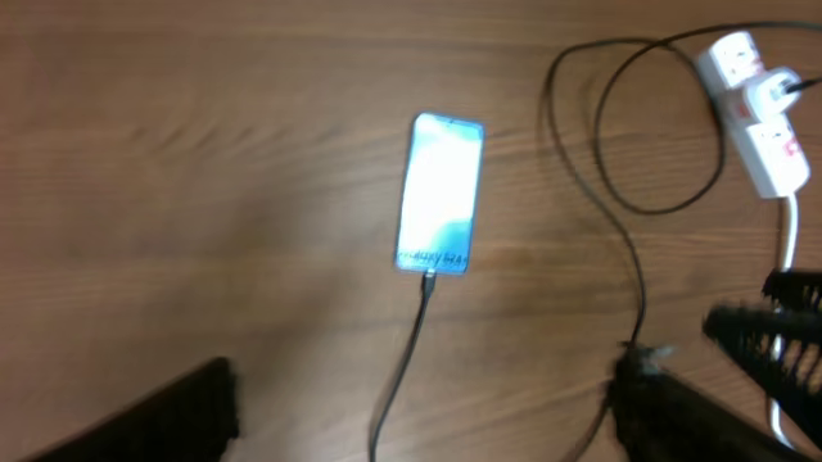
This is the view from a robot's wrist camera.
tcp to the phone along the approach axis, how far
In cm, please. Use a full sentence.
Moving straight along its axis, the tool tip reaches the level of the phone after 32.2 cm.
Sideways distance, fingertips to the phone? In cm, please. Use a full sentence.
Taken left-right from the claw, the phone is located 2.7 cm to the right.
